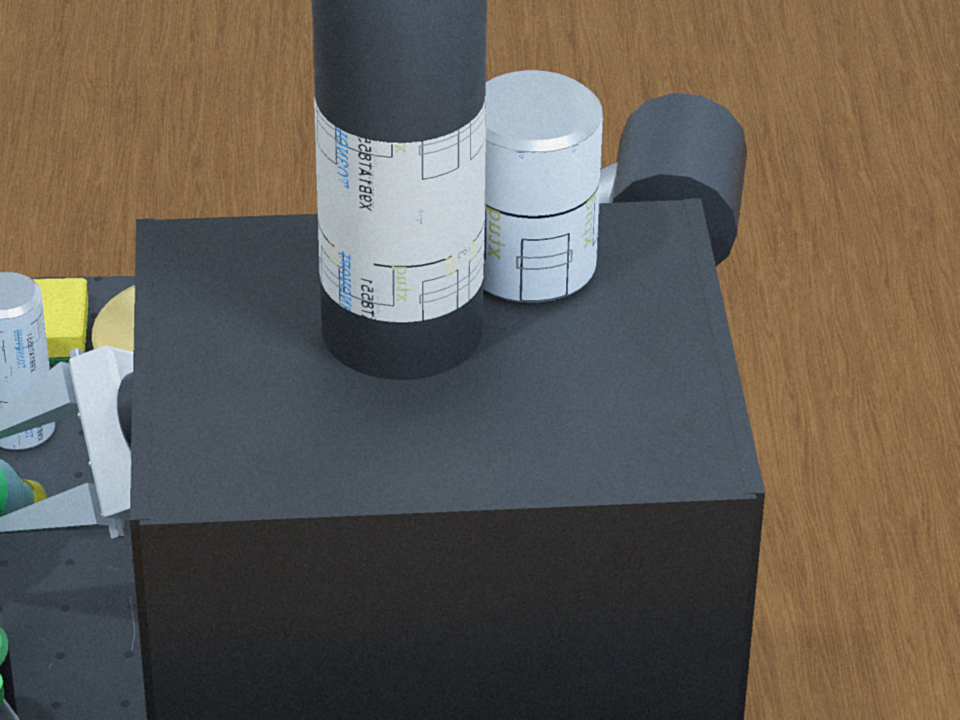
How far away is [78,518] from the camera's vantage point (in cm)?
200.2

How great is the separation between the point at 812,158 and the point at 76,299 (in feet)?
6.247

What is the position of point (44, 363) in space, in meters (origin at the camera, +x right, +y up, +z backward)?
(-0.321, -0.003, -2.232)

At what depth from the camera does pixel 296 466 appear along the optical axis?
1.565m

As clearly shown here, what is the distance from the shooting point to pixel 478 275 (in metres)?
1.610

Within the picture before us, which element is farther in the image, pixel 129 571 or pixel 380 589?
pixel 129 571

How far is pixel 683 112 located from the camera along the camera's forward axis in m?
1.810

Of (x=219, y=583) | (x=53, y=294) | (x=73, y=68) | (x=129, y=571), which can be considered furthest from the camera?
(x=73, y=68)

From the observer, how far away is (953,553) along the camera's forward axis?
3.492 metres

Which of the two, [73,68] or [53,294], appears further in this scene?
[73,68]

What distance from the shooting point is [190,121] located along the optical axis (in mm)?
4143

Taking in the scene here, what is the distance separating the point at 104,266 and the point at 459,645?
235.4 centimetres

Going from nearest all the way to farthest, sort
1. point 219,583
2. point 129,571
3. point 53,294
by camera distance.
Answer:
point 219,583 < point 129,571 < point 53,294

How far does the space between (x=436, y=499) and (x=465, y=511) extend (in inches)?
0.67

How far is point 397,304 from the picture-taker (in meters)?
1.586

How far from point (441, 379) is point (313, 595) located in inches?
5.47

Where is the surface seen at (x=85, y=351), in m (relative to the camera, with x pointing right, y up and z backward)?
(-0.307, 0.007, -2.354)

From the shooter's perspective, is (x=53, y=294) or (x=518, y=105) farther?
(x=53, y=294)

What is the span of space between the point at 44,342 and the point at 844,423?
1.634 m

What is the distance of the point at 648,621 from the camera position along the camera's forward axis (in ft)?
5.250

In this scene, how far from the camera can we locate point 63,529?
203.1cm

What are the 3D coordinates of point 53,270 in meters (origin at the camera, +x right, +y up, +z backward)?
(-0.547, 0.115, -3.884)
